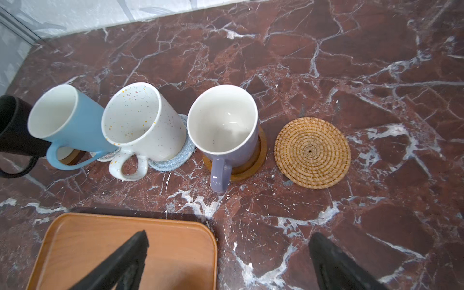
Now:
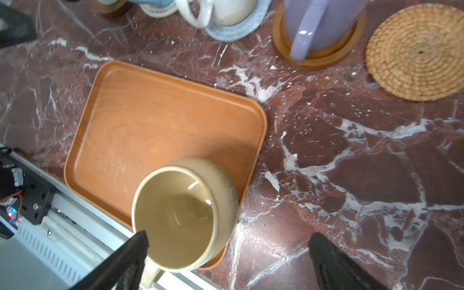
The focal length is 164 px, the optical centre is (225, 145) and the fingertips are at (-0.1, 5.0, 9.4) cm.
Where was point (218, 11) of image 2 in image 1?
[154, 159]
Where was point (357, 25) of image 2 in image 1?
[261, 141]
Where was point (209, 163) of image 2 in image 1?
out of view
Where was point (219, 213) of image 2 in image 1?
out of view
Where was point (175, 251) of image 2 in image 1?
out of view
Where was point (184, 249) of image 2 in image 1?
out of view
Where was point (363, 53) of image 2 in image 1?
[273, 159]
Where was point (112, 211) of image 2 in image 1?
out of view
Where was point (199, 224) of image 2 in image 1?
out of view
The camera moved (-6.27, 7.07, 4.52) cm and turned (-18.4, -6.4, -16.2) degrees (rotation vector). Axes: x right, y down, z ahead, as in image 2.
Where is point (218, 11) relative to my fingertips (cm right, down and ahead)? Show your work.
In image 1: (154, 159)
Lens distortion: small, but non-square pixels can throw off triangulation
Estimated depth ≈ 21.1 cm
Right of the camera ≈ -0.9 cm
Down from the camera ≈ -16.2 cm
Offset = (right, down, depth) - fingertips = (-0.9, -16.2, 21.1) - (-0.1, 5.0, 9.4) = (-0.8, -21.2, 11.7) cm
If I closed now, would that point be between the fingertips? no
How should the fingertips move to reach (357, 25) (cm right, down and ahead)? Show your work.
In image 1: (261, 141)
Lens distortion: small, but non-square pixels can throw off triangulation
Estimated depth ≈ 19.9 cm
Right of the camera ≈ 16.1 cm
Down from the camera ≈ -13.8 cm
Offset = (right, down, depth) - fingertips = (16.1, -13.8, 19.9) - (-0.1, 5.0, 9.4) = (16.2, -18.8, 10.5) cm
If I closed now, would that point be between the fingertips? no
